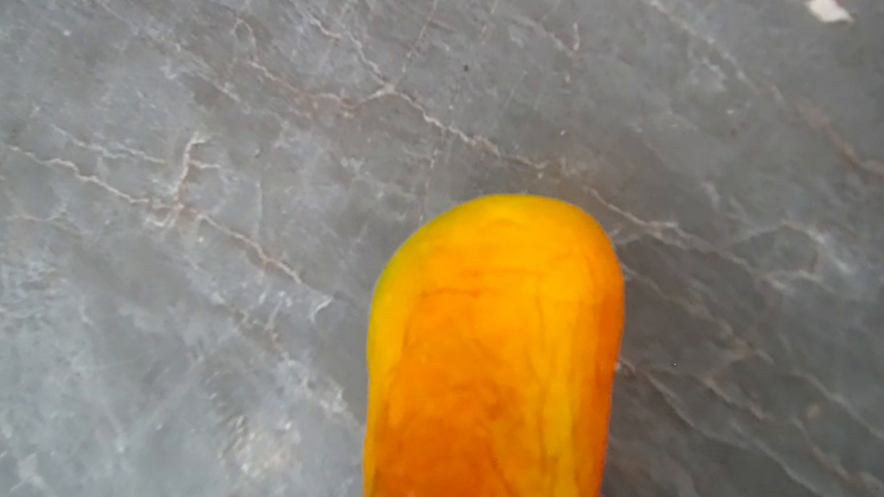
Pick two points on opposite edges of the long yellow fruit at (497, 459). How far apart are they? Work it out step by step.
Actual size ≈ 3.2 cm
Edge pixels: (364, 454), (603, 464)
Size in the image = √((603 - 364)² + (464 - 454)²) = 239 px
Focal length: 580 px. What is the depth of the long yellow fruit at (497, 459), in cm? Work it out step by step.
Depth = focal length × actual size / size in the image = 580 × 3.2 / 239 = 7.8 cm
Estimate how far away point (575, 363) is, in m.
0.078
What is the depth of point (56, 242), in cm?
14.0
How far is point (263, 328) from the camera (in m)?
0.124
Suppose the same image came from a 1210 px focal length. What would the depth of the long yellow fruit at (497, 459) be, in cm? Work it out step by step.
Depth = focal length × actual size / size in the image = 1210 × 3.2 / 239 = 16.2 cm
